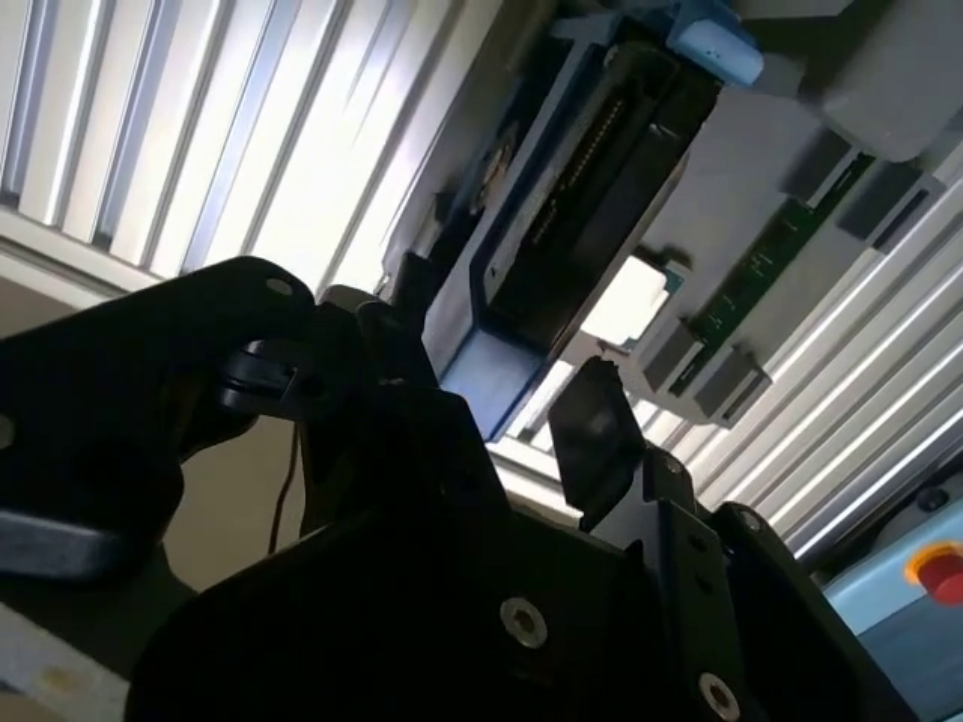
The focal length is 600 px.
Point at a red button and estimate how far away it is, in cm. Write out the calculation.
Pixel: (941, 572)
Edge pixels: (940, 555), (940, 602)
Span in pixels = 602 - 555 = 47 px
Actual span ≈ 2.6 cm
Depth = focal length * actual span / span in pixels = 600 * 2.6 / 47 = 33.2 cm
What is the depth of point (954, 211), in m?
0.280
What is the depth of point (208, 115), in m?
0.256
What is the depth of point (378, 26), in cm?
23.9
